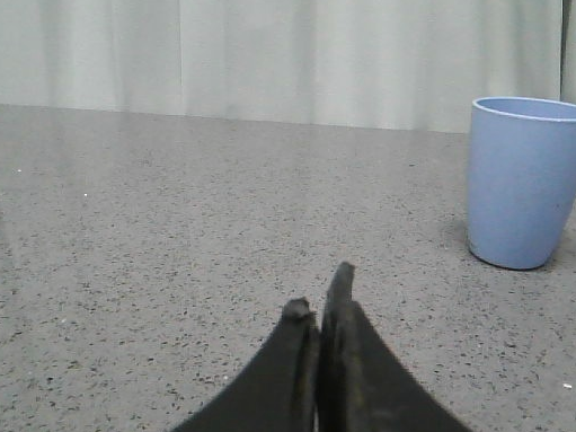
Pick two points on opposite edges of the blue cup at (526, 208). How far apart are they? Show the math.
Physical size ≈ 12.2 cm
Edges: (521, 270), (537, 98)
Apparent size = sqrt((537 - 521)^2 + (270 - 98)^2) = 173 px
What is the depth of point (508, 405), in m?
0.246
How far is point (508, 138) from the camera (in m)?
0.335
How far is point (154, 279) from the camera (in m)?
0.336
